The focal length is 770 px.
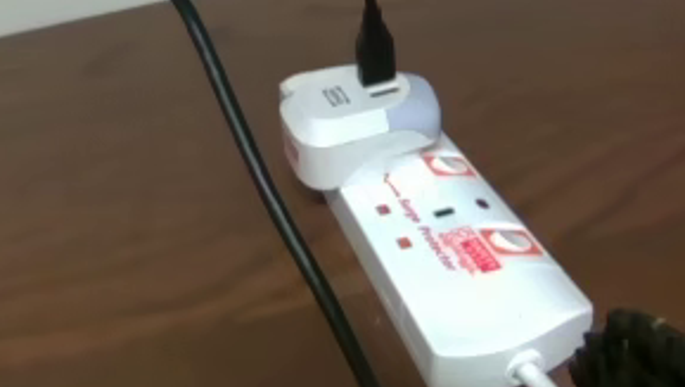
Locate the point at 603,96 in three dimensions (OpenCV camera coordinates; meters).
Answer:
(0.137, -0.054, 0.448)

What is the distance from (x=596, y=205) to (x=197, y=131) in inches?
8.15

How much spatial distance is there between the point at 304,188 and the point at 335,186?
0.043 metres

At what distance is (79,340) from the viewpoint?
1.042 ft

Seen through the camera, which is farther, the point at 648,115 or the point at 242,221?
the point at 648,115

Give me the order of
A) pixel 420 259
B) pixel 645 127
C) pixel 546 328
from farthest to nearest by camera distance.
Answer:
pixel 645 127
pixel 420 259
pixel 546 328

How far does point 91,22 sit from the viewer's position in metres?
0.570

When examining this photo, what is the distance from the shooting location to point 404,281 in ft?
1.009

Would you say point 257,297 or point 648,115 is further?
point 648,115

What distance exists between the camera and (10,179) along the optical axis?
1.348ft

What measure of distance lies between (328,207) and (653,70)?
214 mm

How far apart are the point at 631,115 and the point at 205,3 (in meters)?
0.314

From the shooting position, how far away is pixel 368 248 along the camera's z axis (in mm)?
331

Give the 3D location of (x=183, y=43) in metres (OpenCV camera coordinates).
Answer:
(-0.112, -0.105, 0.528)

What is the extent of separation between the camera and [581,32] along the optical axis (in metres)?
0.510

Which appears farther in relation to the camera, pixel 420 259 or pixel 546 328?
pixel 420 259

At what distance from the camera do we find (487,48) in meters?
0.500

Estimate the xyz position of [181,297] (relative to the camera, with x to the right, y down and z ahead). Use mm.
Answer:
(-71, 45, 335)

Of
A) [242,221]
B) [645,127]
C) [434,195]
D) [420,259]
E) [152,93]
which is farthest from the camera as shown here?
[152,93]

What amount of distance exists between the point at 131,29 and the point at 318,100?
10.49 inches

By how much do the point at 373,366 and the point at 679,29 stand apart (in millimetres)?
321

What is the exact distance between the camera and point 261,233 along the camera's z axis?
365 mm

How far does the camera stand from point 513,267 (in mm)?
309
